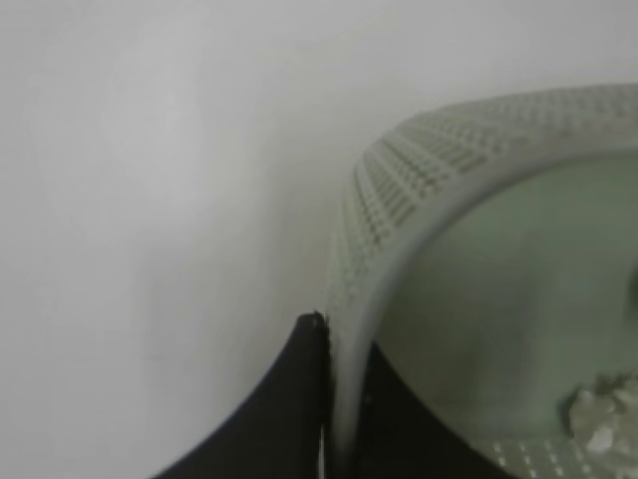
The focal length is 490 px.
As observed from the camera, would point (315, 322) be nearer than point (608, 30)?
Yes

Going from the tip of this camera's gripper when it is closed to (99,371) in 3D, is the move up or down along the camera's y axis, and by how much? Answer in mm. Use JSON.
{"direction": "down", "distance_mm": 30}

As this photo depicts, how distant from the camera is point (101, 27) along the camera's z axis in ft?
0.59

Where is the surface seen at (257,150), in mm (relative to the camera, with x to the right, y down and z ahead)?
(-25, -30, 200)

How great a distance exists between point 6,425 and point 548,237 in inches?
8.84

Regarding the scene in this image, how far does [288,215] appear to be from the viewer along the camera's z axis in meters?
0.21

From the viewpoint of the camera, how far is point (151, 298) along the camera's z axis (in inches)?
8.04

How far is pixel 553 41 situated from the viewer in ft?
0.69

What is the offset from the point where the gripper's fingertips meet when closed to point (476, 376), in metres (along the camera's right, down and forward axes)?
(0.055, 0.024, 0.059)

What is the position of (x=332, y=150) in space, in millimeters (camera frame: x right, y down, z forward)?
(6, -31, 205)

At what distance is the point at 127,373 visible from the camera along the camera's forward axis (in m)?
0.21

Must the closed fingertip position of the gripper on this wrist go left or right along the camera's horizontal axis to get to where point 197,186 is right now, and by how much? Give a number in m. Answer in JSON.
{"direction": "left", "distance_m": 0.051}

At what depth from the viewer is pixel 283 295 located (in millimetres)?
215

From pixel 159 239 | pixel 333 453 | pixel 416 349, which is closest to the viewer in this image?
pixel 333 453

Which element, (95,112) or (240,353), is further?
(240,353)

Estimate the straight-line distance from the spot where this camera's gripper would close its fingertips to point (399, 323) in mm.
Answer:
56

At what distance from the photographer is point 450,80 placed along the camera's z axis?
0.21 meters

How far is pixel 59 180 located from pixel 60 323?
58 millimetres

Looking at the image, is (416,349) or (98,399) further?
(98,399)

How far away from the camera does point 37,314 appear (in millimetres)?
197

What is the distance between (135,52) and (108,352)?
12.1cm

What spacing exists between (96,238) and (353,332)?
132 millimetres

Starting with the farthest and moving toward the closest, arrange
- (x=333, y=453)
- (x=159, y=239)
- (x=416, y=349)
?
1. (x=159, y=239)
2. (x=416, y=349)
3. (x=333, y=453)

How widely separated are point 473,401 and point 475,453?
124 millimetres

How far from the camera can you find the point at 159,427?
8.56 inches

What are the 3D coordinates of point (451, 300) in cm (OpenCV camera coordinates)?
(4.6, 2.7, 17.2)

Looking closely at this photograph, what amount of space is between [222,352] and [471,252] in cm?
11.5
